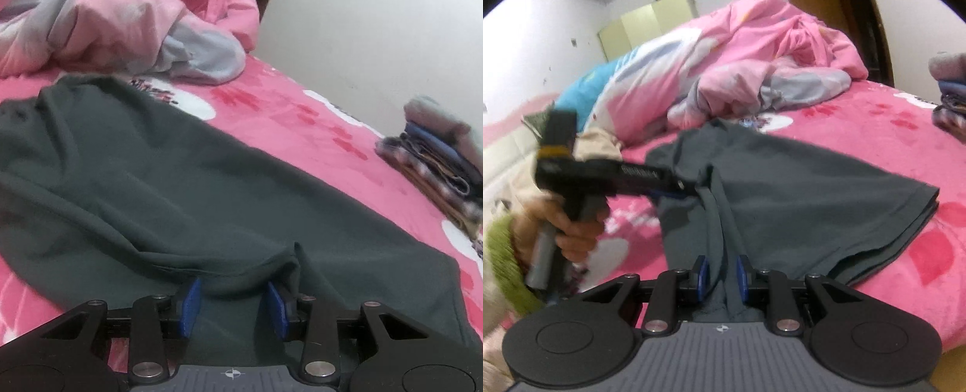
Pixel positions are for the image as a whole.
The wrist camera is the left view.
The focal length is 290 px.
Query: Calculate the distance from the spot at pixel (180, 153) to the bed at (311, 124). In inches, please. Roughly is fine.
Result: A straight line from the spot at pixel (180, 153) to the bed at (311, 124) would be 13 inches long.
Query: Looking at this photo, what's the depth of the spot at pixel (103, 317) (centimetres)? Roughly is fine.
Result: Relative to the camera, the spot at pixel (103, 317) sits at a depth of 8 centimetres.
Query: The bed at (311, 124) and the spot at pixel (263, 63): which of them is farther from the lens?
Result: Of the bed at (311, 124) and the spot at pixel (263, 63), the one with the larger depth is the spot at pixel (263, 63).
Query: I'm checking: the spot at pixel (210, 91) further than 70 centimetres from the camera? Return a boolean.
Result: false
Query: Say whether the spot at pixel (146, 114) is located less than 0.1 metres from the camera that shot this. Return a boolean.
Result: false
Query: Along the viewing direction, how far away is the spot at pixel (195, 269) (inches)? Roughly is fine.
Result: The distance from the camera to the spot at pixel (195, 269) is 6 inches.
